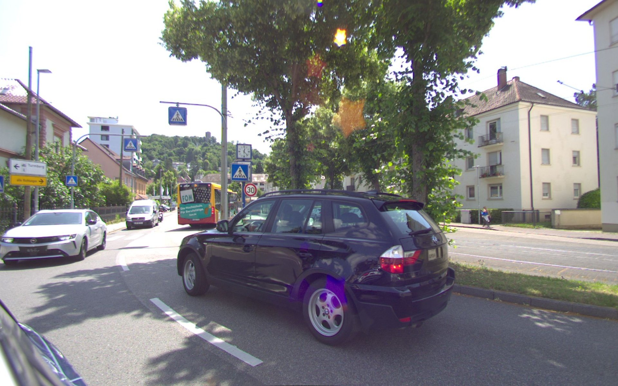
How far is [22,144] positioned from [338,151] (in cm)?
2353

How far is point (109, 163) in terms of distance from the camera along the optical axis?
54.0 m

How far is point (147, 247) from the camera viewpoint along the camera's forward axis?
12.4 meters

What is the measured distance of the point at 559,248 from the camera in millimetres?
12632

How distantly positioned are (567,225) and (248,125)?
2373 centimetres

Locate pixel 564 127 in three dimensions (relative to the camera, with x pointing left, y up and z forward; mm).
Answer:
(-23473, 5631, 28940)

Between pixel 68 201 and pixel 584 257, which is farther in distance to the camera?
pixel 68 201

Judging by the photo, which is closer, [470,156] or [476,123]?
[476,123]

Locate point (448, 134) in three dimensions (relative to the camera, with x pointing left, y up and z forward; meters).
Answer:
(-2.98, 1.14, 6.65)

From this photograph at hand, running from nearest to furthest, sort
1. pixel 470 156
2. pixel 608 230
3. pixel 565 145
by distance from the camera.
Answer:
pixel 470 156
pixel 608 230
pixel 565 145

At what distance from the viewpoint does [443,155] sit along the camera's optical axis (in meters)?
7.60

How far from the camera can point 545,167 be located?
2797 centimetres

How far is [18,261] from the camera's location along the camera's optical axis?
8.78 m

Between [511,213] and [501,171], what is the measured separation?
4.15 metres

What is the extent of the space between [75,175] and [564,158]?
40.0 m

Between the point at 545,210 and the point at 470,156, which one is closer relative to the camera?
the point at 470,156

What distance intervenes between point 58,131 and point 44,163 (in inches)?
267

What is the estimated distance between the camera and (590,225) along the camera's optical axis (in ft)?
75.8

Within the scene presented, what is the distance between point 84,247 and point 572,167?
3657 cm

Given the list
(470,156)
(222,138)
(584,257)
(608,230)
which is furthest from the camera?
(608,230)

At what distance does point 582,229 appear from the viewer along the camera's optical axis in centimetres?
2274

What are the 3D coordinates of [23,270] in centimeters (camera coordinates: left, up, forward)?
(675, -182, 772)

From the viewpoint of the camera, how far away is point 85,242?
935cm
